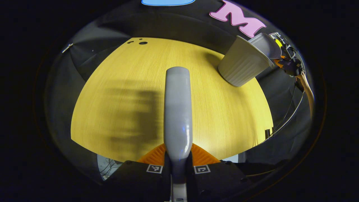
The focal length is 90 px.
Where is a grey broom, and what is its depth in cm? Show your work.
Location: (178, 112)
Endpoints: (163, 134), (192, 134)
Size in the image = 192 - 163 = 29 px
Physical size ~ 3.6 cm
Distance = focal length * physical size / size in the image = 90 * 3.6 / 29 = 11.2 cm
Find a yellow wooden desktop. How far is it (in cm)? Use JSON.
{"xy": [112, 84], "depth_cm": 23.1}
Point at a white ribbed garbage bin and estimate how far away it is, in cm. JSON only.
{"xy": [241, 66], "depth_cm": 26.3}
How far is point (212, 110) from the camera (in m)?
0.280
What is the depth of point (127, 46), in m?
0.341
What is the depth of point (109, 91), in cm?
21.9
